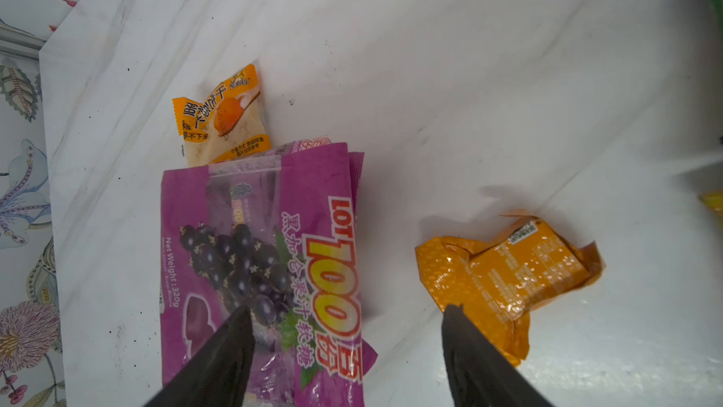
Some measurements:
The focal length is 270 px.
(1) In terms of horizontal position, is the gripper to the right of the grape packet at <260, 247>?
A. Yes
B. No
Solution: A
(2) Horizontally, is the orange sachet at <507, 268> on the left of the gripper?
A. No
B. Yes
Solution: A
